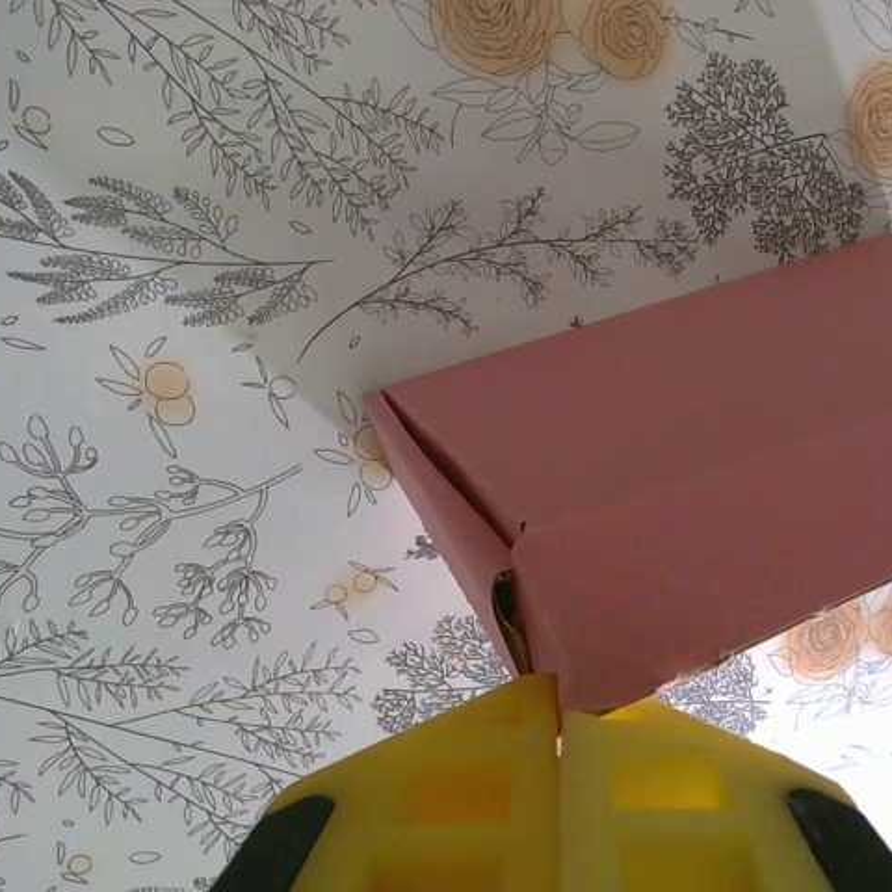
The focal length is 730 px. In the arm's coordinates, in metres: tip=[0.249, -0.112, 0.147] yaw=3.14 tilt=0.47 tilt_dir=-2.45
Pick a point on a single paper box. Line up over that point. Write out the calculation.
Single paper box: at (746, 467)
Spot straight below the gripper: (523, 663)
Offset right in the image ≈ 0.035 m
Offset up in the image ≈ 0.027 m
Image right, in the arm's axes = (cos(yaw), sin(yaw)) = (cos(3.14), sin(3.14)) = (-1.000, 0.002)
Image up, in the arm's axes = (-sin(yaw), cos(yaw)) = (-0.002, -1.000)
Move = offset right * image right + offset up * image up = 0.035 * (-1.000, 0.002) + 0.027 * (-0.002, -1.000) = (-0.035, -0.027) m
Target = tip + move = (0.249, -0.112) + (-0.035, -0.027) = (0.214, -0.139) m
Distance to move = sqrt((-0.035)^2 + (-0.027)^2) = 0.044 m
Lined up before the move (within 0.02 m)? 0.044 >= 0.02, so no
